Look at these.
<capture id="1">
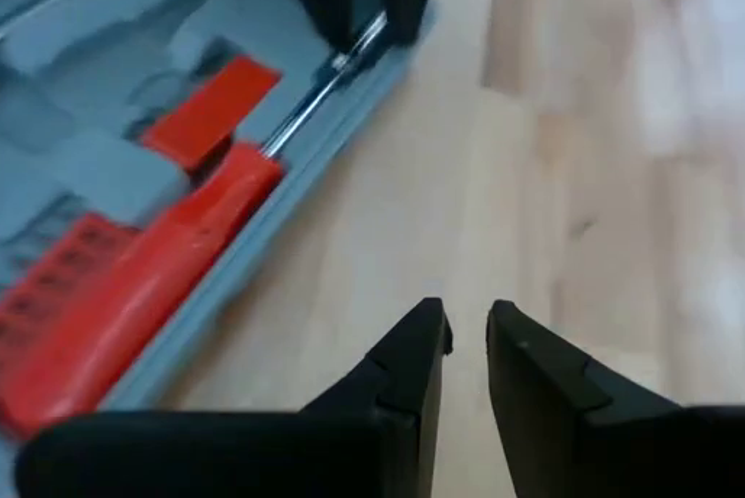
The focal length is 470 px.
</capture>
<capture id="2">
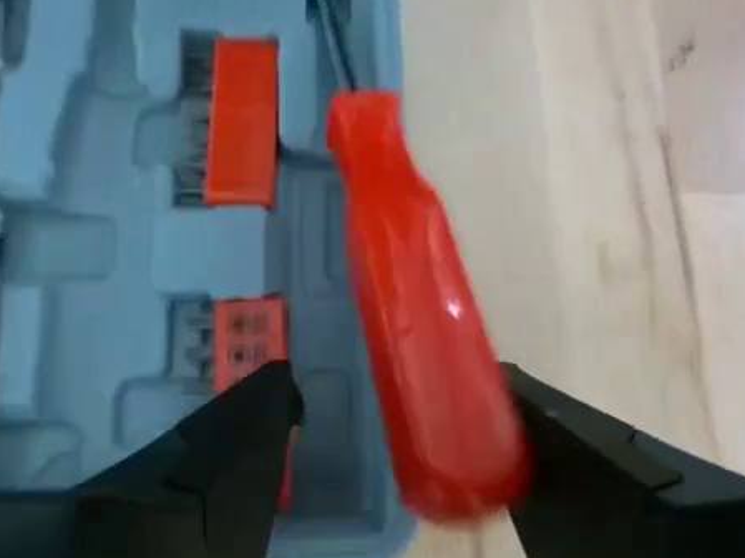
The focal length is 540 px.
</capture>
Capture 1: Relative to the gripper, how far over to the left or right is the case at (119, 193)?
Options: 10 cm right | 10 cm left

10 cm left

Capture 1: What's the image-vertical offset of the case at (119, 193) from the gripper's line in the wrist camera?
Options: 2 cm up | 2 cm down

2 cm up

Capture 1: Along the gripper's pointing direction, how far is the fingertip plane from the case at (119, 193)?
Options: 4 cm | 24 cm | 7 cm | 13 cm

4 cm

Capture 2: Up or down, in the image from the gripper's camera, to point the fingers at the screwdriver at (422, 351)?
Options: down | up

up

